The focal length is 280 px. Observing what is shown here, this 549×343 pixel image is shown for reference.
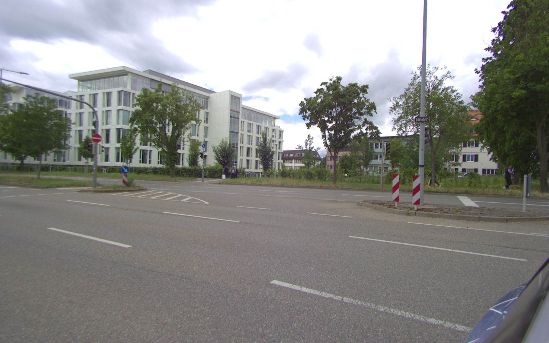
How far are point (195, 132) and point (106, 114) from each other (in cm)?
1902

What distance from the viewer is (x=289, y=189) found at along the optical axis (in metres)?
19.9

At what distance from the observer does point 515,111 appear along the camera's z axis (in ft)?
54.4

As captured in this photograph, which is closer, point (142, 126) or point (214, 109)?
point (142, 126)

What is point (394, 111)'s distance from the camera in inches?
835

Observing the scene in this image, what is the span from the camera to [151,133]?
112ft

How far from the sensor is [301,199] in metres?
13.6

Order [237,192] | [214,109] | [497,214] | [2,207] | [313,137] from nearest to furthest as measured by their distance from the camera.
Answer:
[497,214] < [2,207] < [237,192] < [313,137] < [214,109]

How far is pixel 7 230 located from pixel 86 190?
443 inches

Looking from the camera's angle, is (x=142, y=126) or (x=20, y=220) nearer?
(x=20, y=220)

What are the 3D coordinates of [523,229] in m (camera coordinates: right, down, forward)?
(6.46, 1.51, 7.24)

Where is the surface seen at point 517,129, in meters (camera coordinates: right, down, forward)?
(19.00, -2.90, 21.83)

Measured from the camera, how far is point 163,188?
19.9 meters

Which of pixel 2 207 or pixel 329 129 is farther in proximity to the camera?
pixel 329 129

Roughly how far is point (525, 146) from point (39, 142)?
38.7 meters

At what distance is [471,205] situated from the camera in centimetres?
1120

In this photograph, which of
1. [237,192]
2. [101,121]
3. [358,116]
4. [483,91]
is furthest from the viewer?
[101,121]

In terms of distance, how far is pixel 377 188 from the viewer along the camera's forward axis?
1963 centimetres

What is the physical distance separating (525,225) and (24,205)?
15.7m

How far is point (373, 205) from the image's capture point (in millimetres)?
11296

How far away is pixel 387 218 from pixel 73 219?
8.88 metres

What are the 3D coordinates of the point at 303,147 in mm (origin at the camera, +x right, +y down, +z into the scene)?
(4309, -2655, 37868)

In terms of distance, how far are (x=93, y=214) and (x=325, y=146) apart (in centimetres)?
1833
